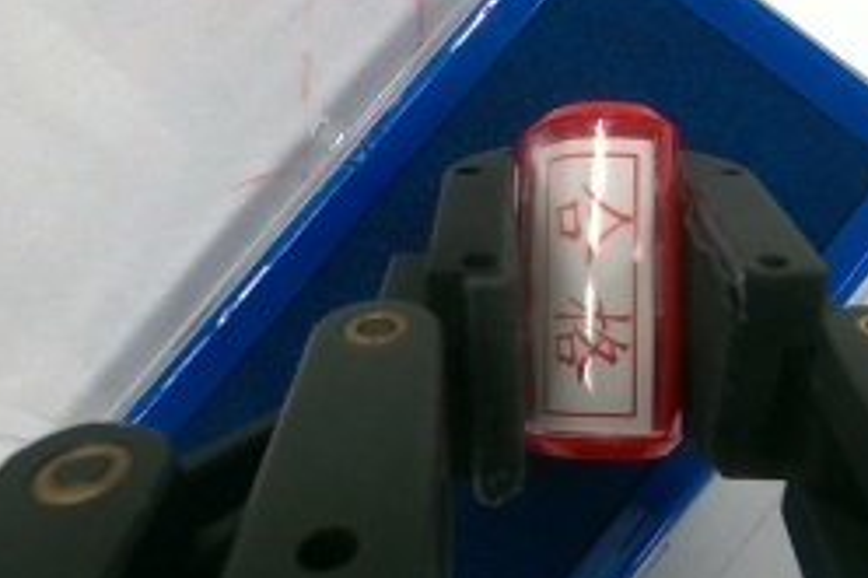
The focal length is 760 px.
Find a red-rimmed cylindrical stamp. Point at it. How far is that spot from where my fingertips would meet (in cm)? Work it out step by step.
Where the fingertips would meet: at (572, 258), depth ≈ 10.8 cm
Red-rimmed cylindrical stamp: at (596, 152), depth ≈ 10.3 cm
Ahead = object depth - fingertip depth = 10.3 - 10.8 = -0.5 cm
Right of the fingertips ≈ 0.3 cm
Down from the fingertips ≈ -1.4 cm
Distance = √(ahead² + right² + down²) = √((-0.5)² + 0.3² + (-1.4)²) = 1.5 cm
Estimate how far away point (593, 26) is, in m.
0.136
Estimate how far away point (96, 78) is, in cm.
15.1
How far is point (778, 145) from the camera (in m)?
0.133
